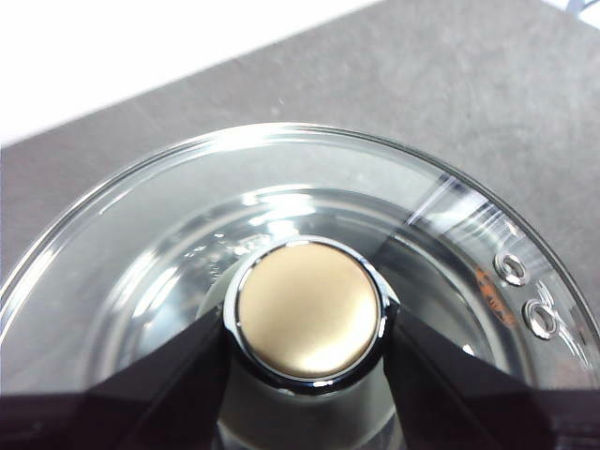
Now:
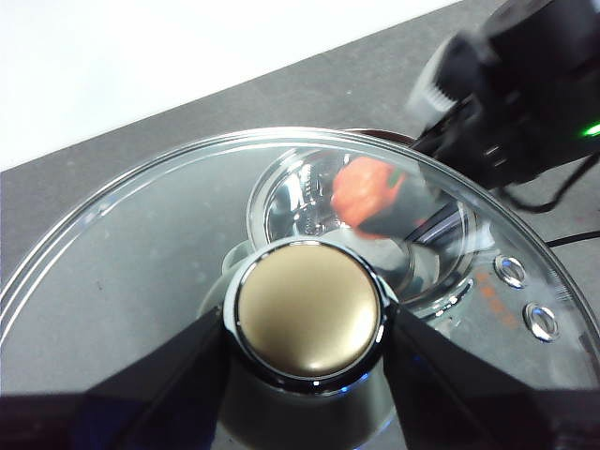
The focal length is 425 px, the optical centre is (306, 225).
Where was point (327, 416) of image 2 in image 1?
moved
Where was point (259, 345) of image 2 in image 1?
moved
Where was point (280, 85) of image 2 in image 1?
[177, 104]
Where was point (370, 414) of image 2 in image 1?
moved
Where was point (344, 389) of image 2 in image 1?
moved
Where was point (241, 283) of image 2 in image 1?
moved
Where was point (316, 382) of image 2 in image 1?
moved
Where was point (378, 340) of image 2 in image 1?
moved
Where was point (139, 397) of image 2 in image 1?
on the gripper
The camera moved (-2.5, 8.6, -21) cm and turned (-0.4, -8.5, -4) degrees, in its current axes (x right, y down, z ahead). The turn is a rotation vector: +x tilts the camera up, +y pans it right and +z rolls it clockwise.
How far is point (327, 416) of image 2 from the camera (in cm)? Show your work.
Match in image 1: it moved, so can't triangulate
Estimated depth ≈ 11.0 cm
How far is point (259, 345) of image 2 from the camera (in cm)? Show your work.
Match in image 1: it moved, so can't triangulate
Estimated depth ≈ 10.0 cm
